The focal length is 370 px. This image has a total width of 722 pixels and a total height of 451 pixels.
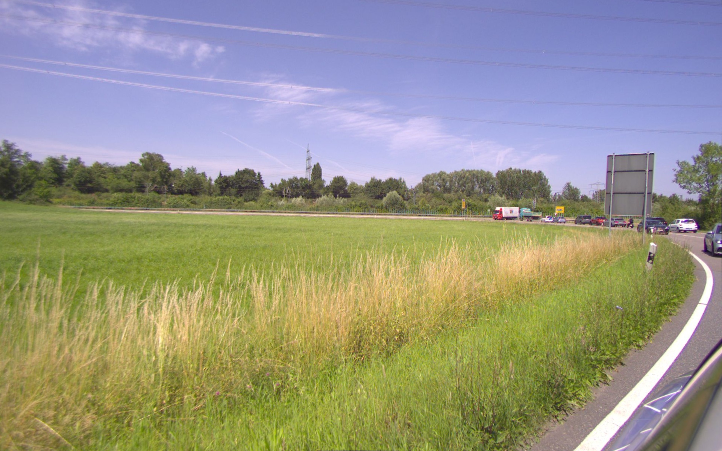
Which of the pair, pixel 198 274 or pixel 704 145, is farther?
pixel 704 145

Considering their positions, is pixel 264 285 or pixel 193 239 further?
pixel 193 239

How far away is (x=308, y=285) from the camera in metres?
12.7

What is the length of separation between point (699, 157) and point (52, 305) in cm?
6131

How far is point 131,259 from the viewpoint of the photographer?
692 inches

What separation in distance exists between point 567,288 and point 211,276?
1146 centimetres

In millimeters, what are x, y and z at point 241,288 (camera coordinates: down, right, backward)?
(2142, -3797, -12326)

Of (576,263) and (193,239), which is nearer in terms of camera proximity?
(576,263)

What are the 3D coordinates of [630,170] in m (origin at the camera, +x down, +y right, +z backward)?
(-2.28, 12.89, -17.53)

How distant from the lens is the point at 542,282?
24.4 feet

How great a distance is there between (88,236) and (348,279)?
71.7 feet

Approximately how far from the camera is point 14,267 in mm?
14476

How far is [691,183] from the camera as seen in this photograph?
45065 mm

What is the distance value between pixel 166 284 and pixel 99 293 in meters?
1.91

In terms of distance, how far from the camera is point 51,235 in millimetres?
25140

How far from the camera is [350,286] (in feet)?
43.1

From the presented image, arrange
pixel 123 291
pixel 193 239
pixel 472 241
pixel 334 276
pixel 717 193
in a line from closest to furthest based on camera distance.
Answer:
pixel 123 291 → pixel 334 276 → pixel 193 239 → pixel 472 241 → pixel 717 193

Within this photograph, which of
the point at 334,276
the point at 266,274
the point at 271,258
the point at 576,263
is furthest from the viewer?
the point at 271,258

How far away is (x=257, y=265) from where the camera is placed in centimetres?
1657

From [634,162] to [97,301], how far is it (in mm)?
21919

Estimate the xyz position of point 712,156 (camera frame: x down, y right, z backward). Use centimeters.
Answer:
(-734, 4193, -4398)

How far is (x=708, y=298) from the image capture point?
7297 millimetres

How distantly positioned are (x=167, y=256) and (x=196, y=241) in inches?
325
